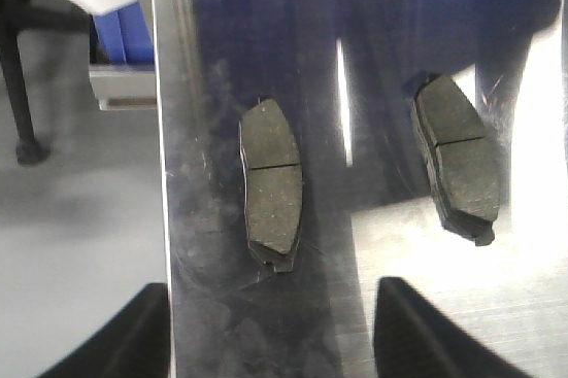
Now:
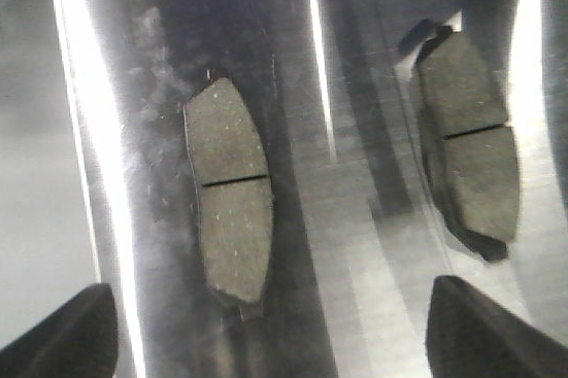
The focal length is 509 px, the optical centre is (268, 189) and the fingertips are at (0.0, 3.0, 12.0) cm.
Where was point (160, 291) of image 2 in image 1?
[212, 248]
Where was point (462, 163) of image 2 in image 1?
[450, 162]
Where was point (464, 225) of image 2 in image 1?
[454, 206]
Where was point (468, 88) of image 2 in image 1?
[453, 111]
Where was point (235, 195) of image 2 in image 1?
[275, 175]
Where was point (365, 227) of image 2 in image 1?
[375, 209]
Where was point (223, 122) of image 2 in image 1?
[268, 126]
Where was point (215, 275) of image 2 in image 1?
[256, 231]
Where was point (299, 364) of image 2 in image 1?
[320, 311]
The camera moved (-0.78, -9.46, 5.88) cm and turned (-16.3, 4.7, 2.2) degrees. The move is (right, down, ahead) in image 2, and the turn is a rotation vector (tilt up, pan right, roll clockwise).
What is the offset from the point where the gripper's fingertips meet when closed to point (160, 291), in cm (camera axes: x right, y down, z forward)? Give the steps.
In image 1: (212, 248)
Lens distortion: small
Without the rotation = (212, 248) rotated by (16.3, -4.7, -2.2) degrees = (168, 105)
Disparity in y = 105 − 291 = -186 px
Pixels from centre = 105 − 189 = -84 px
Depth = (focal length × move down − pixels from centre × move ahead) / disparity = (509 × (-9.46) − (-84) × 5.88) / (-186) = (-4815.14 − (-493.92)) / (-186) = -4321.22 / (-186) = 23.2 cm
Right of the camera = (x − centre x) × depth / focal length = (160 − 268) × 23.2 / 509 = -4.9 cm
Down from the camera = (y − centre y) × depth / focal length = (291 − 189) × 23.2 / 509 = 4.6 cm
Offset = (right, down, depth) − fingertips = (-4.9, 4.6, 23.2) − (0.0, 3.0, 12.0) = (-4.9, 1.6, 11.2) cm
Between the fingers? no
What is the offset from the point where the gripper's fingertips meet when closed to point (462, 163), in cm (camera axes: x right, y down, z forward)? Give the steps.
In image 1: (450, 162)
Lens distortion: small
Without the rotation = (450, 162) rotated by (16.3, -4.7, -2.2) degrees = (409, 6)
Disparity in y = 6 − 163 = -157 px
Pixels from centre = 6 − 189 = -183 px
Depth = (focal length × move down − pixels from centre × move ahead) / disparity = (509 × (-9.46) − (-183) × 5.88) / (-157) = (-4815.14 − (-1076.04)) / (-157) = -3739.1 / (-157) = 23.8 cm
Right of the camera = (x − centre x) × depth / focal length = (462 − 268) × 23.8 / 509 = 9.1 cm
Down from the camera = (y − centre y) × depth / focal length = (163 − 189) × 23.8 / 509 = -1.2 cm
Offset = (right, down, depth) − fingertips = (9.1, -1.2, 23.8) − (0.0, 3.0, 12.0) = (9.1, -4.2, 11.8) cm
Between the fingers? no
